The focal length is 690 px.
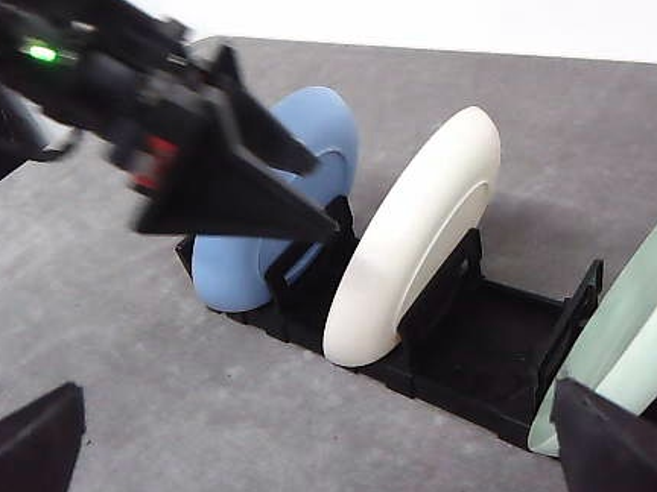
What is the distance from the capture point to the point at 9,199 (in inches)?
35.30

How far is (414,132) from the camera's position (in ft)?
2.507

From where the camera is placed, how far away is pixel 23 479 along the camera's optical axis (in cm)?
9.8

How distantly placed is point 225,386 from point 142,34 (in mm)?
325

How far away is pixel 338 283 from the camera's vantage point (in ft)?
1.963

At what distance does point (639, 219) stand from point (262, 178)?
399 millimetres

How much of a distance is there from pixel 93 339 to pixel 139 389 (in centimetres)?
9.5

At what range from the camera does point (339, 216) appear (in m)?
0.590

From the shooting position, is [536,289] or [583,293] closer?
[583,293]

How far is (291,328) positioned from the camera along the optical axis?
564 millimetres

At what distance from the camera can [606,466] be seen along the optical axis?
0.104 meters

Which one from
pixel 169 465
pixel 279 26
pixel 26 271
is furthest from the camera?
pixel 279 26

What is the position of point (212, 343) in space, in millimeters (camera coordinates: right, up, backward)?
(-102, -86, -602)

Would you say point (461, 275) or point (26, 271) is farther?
point (26, 271)

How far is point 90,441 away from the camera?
21.76 inches

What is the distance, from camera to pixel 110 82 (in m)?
0.294

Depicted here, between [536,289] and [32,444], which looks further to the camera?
[536,289]

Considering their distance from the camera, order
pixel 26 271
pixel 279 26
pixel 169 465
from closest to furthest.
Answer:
pixel 169 465
pixel 26 271
pixel 279 26

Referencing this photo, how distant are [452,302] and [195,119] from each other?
0.312 metres

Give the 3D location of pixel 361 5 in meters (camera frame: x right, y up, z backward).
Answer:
(0.044, 0.323, -0.920)

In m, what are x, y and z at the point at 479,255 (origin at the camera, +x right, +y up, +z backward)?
(0.117, -0.008, -0.533)

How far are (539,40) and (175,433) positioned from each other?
594 mm

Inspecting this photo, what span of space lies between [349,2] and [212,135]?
704 millimetres
